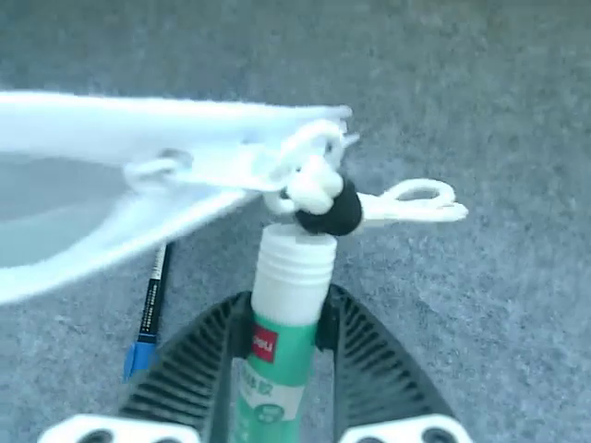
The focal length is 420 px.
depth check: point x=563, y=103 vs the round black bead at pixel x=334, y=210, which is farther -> Comparing the round black bead at pixel x=334, y=210 and point x=563, y=103, the more distant object is point x=563, y=103.
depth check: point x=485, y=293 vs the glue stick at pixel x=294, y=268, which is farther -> Comparing the glue stick at pixel x=294, y=268 and point x=485, y=293, the more distant object is point x=485, y=293.
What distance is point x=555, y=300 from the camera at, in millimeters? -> Looking through the camera, point x=555, y=300 is about 235 millimeters away.
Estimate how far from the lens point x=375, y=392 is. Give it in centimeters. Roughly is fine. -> Point x=375, y=392 has a depth from the camera of 9 centimeters.
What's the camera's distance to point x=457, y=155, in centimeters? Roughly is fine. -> Along the camera's viewing axis, point x=457, y=155 is 27 centimeters out.
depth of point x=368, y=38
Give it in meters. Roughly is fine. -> Seen from the camera, point x=368, y=38 lies at a depth of 0.31 meters.
